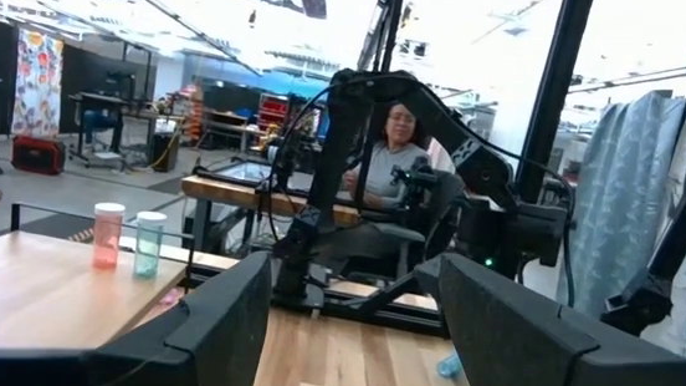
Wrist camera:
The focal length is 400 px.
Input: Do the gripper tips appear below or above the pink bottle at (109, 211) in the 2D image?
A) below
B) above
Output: A
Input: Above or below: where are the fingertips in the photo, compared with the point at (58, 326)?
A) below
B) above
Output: B
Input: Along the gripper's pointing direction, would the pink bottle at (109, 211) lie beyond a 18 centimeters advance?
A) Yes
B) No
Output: A
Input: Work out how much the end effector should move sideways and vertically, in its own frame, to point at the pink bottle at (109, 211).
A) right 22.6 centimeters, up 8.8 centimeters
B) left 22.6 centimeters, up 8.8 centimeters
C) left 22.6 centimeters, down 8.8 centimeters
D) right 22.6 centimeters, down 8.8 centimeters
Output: C
